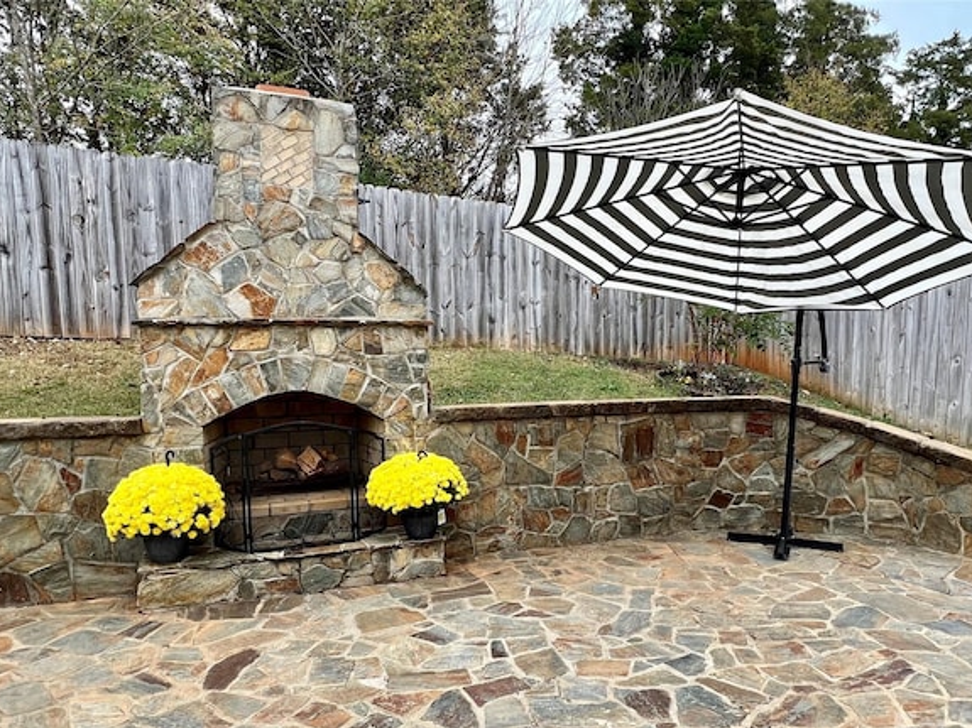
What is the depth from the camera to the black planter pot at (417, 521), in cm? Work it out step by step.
Edges: (401, 523), (438, 523)
Real span across the view ≈ 21.8 cm
Apparent span = 438 − 401 = 37 px
Focal length ≈ 710 px
Distance = focal length × real span ÷ apparent span = 710 × 21.8 ÷ 37 = 418.3 cm
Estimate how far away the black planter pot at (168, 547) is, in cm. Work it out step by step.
Edges: (144, 551), (188, 547)
Real span across the view ≈ 23.1 cm
Apparent span = √((188 − 144)² + (551 − 547)²) = 44 px
Distance = focal length × real span ÷ apparent span = 710 × 23.1 ÷ 44 = 372.8 cm
